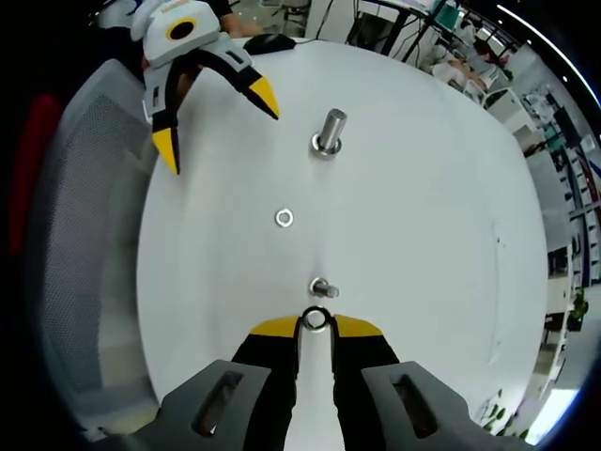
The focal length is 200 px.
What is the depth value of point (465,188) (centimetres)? Roughly 26.7 cm.
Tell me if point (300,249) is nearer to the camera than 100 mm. No.
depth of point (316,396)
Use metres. About 0.168 m.
